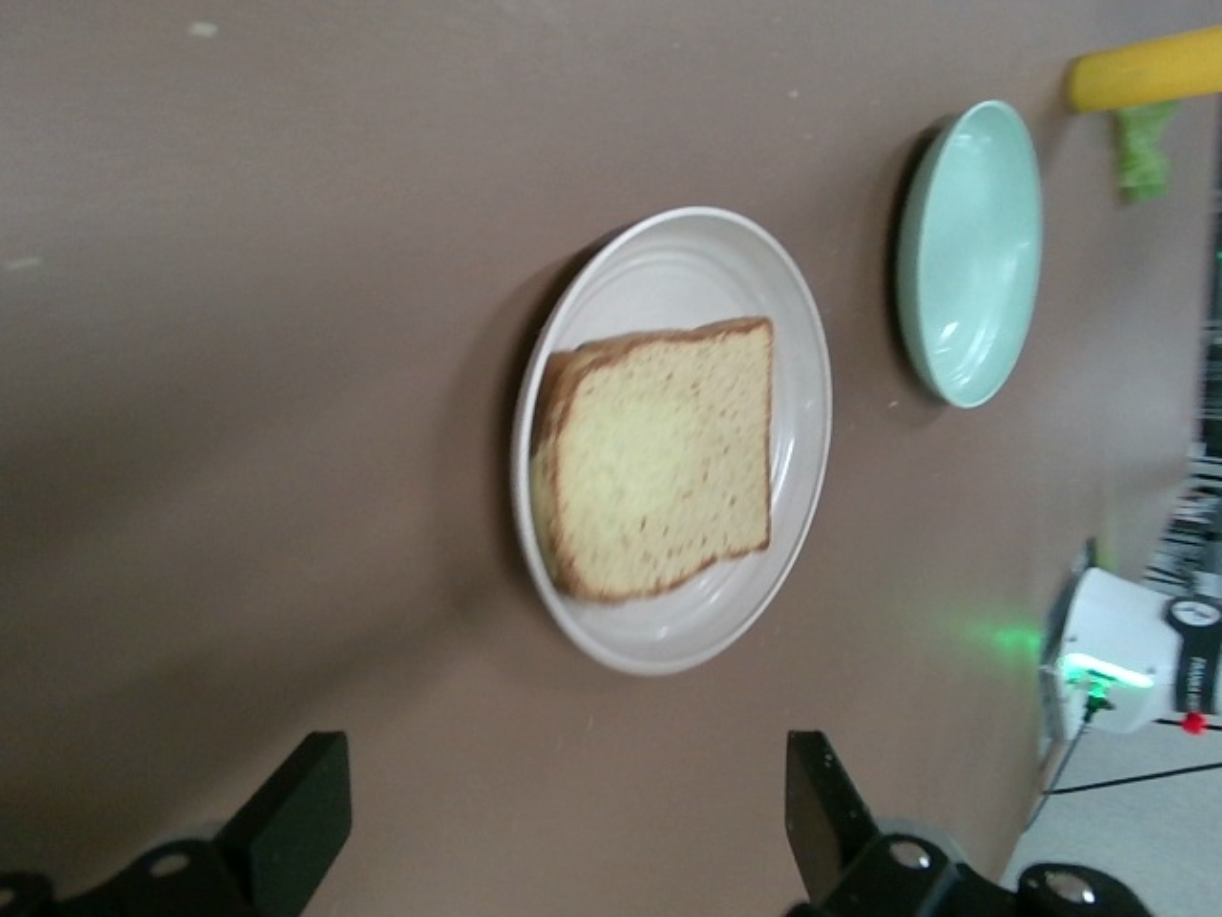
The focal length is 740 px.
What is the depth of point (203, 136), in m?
0.198
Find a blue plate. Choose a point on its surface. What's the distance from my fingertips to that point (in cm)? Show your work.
Where the fingertips would meet: at (570, 746), depth ≈ 16.4 cm
Blue plate: at (974, 214), depth ≈ 52.1 cm
Forward = object depth - fingertip depth = 52.1 - 16.4 = 35.7 cm
Right of the fingertips ≈ 26.4 cm
Down from the fingertips ≈ -24.1 cm
Total distance = √(forward² + right² + down²) = √(35.7² + 26.4² + (-24.1)²) = 50.5 cm
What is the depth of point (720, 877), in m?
0.425
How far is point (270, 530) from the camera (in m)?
0.224
